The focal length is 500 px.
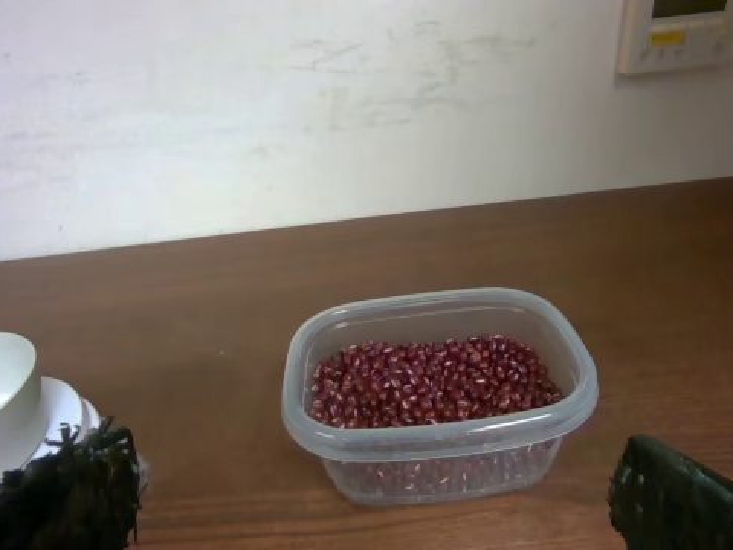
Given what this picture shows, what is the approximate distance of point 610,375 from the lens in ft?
1.116

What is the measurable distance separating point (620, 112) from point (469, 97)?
18.4cm

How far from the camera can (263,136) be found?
571mm

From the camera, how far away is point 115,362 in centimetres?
41.9

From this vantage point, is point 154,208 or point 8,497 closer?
point 8,497

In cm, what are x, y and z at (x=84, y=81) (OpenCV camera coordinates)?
(-30.2, -20.7, 53.6)

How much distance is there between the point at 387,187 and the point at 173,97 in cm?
26.0

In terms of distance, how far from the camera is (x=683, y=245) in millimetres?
484

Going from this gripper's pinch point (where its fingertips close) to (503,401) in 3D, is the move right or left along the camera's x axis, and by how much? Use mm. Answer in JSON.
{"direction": "right", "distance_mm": 74}

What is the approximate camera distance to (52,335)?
46.8 cm

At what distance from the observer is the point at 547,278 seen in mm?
458

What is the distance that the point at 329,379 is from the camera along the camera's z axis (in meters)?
0.288

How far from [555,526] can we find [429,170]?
43.2 cm

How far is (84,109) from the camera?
550mm

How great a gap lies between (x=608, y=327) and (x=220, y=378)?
30.7 cm

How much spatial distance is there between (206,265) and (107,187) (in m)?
0.161

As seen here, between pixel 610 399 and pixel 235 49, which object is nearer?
pixel 610 399

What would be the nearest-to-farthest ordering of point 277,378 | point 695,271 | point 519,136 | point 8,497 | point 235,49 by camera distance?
point 8,497 < point 277,378 < point 695,271 < point 235,49 < point 519,136

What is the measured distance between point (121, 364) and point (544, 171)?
506mm

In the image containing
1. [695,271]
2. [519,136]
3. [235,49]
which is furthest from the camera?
[519,136]

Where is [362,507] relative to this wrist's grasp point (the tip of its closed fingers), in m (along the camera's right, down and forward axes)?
(-0.005, 0.095, 0.180)

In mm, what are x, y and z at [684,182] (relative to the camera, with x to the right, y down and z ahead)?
(411, -119, 621)

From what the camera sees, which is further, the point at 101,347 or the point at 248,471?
the point at 101,347

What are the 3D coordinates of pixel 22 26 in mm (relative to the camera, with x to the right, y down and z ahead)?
(-349, -252, 508)

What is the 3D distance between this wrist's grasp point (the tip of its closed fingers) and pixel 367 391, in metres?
0.186

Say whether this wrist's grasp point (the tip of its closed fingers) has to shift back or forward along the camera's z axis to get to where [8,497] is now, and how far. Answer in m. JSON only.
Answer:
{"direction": "back", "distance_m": 0.028}

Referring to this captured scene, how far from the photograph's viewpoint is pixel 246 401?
1.184 feet
